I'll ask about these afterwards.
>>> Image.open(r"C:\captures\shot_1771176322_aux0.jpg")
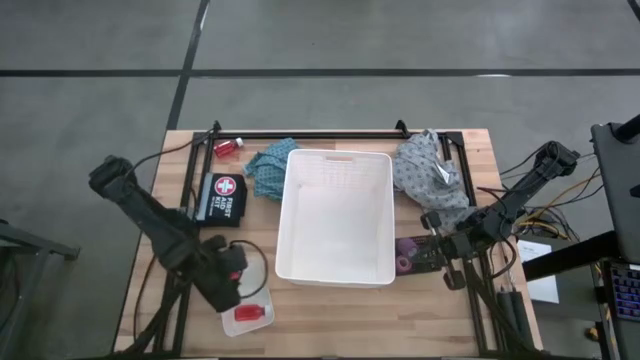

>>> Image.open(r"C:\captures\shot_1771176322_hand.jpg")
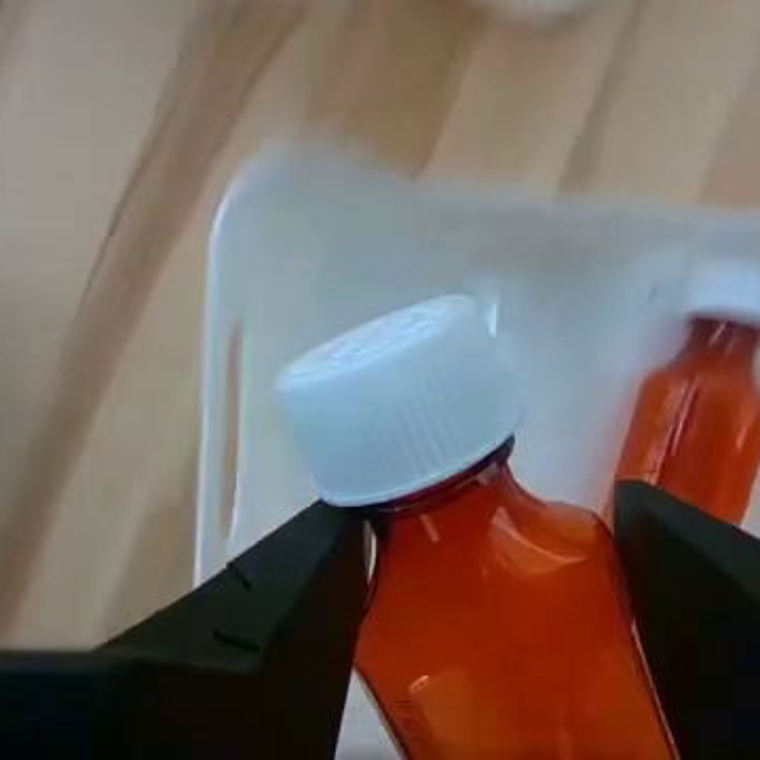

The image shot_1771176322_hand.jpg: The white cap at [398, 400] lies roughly 3.2 cm from the fingertips.
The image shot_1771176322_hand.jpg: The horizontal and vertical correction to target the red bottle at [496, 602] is 0.2 cm to the left and 0.2 cm down.
